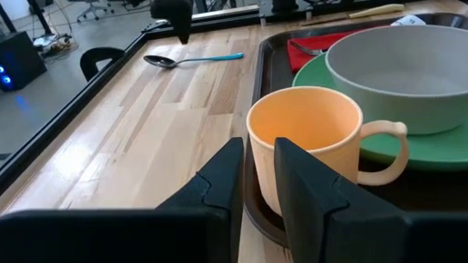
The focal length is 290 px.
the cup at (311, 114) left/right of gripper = right
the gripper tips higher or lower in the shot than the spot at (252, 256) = higher
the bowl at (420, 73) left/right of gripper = right
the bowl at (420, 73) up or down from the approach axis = down
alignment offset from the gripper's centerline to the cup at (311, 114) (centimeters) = right 5.5; down 4.1
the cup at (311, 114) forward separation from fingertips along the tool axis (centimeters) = 13.9
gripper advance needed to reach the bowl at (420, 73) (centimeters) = 25.8
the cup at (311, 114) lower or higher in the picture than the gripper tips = higher
